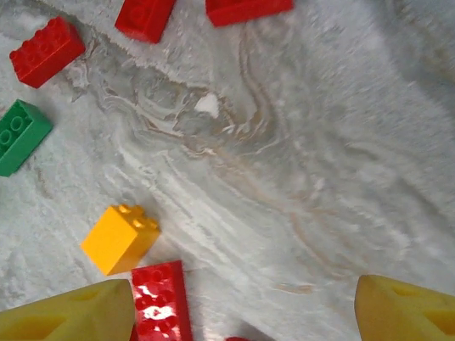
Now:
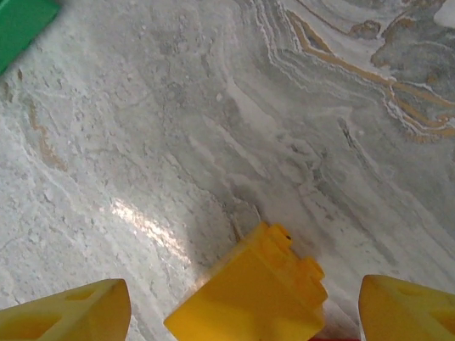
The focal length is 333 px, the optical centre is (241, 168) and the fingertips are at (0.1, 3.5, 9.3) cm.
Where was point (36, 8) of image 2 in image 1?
[42, 127]
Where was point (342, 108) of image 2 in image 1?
[164, 150]
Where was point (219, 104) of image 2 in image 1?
[116, 157]
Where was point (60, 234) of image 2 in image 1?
[48, 231]
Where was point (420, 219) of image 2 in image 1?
[199, 194]
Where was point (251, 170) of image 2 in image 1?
[130, 184]
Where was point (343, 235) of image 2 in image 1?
[169, 207]
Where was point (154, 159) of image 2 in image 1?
[90, 186]
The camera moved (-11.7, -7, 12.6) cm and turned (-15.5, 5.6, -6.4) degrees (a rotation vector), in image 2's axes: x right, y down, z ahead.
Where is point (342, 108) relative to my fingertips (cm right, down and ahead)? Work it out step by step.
In image 1: (164, 150)
Lens distortion: small
With the camera's turn undone = (164, 150) rotated by (15.5, -5.6, 6.4) degrees = (131, 43)
Disparity in x = 131 - 342 = -211 px
Pixels from centre = 131 - 241 = -110 px
Depth = (focal length * move right - pixels from centre * move ahead) / disparity = (333 * (-11.7) - (-110) * 12.6) / (-211) = (-3896.1 - (-1386)) / (-211) = -2510.1 / (-211) = 11.9 cm
Right of the camera = (x - centre x) * depth / focal length = (342 - 241) * 11.9 / 333 = 3.6 cm
Down from the camera = (y - centre y) * depth / focal length = (108 - 168) * 11.9 / 333 = -2.1 cm
From the fingertips = (right, down, depth) - fingertips = (3.6, -2.1, 11.9) - (0.1, 3.5, 9.3) = (3.5, -5.6, 2.6) cm
Would closing now pinch that exact spot? no
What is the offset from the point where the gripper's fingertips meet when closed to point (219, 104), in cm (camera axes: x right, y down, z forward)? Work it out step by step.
In image 1: (116, 157)
Lens distortion: small
With the camera's turn undone = (116, 157) rotated by (15.5, -5.6, 6.4) degrees = (77, 44)
Disparity in x = 77 - 219 = -142 px
Pixels from centre = 77 - 241 = -164 px
Depth = (focal length * move right - pixels from centre * move ahead) / disparity = (333 * (-11.7) - (-164) * 12.6) / (-142) = (-3896.1 - (-2066.4)) / (-142) = -1829.7 / (-142) = 12.9 cm
Right of the camera = (x - centre x) * depth / focal length = (219 - 241) * 12.9 / 333 = -0.9 cm
Down from the camera = (y - centre y) * depth / focal length = (104 - 168) * 12.9 / 333 = -2.5 cm
From the fingertips = (right, down, depth) - fingertips = (-0.9, -2.5, 12.9) - (0.1, 3.5, 9.3) = (-1.0, -6.0, 3.6) cm
Would closing now pinch that exact spot? no
